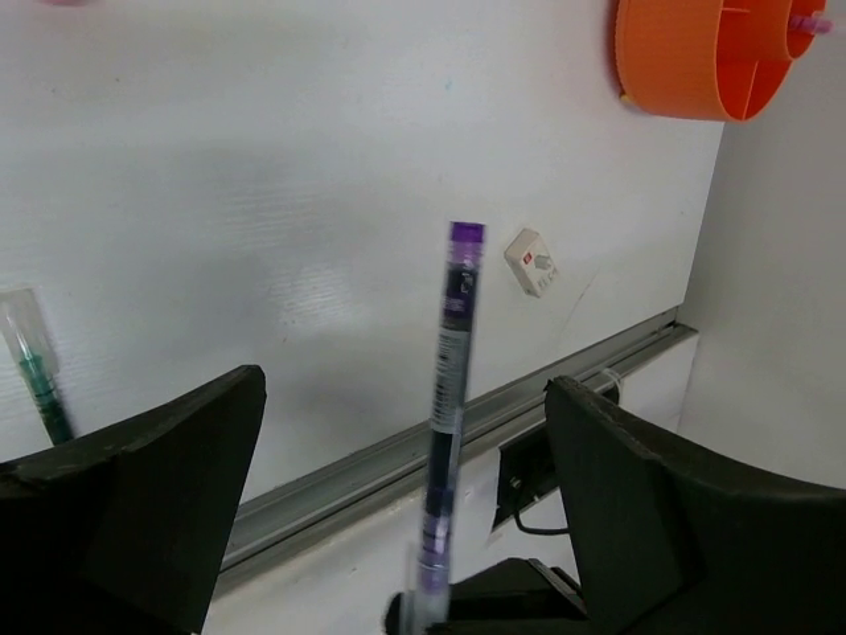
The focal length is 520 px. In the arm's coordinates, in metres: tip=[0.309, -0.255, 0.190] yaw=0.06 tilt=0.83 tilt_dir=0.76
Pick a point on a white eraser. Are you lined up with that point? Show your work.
White eraser: at (530, 261)
Where the gripper would land if lowered straight down: (201, 255)
Error right in the image ~ 0.252 m
Error up in the image ~ -0.043 m
Image right, in the arm's axes = (cos(yaw), sin(yaw)) = (cos(0.06), sin(0.06)) = (0.998, 0.060)
Image up, in the arm's axes = (-sin(yaw), cos(yaw)) = (-0.060, 0.998)
Move = error right * image right + error up * image up = 0.252 * (0.998, 0.060) + (-0.043) * (-0.060, 0.998) = (0.254, -0.028) m
Goal = tip + move = (0.309, -0.255) + (0.254, -0.028) = (0.563, -0.283) m
Length of the move = sqrt(0.254**2 + (-0.028)**2) = 0.256 m
Lined up (within 0.02 m)? 0.256 >= 0.02, so no
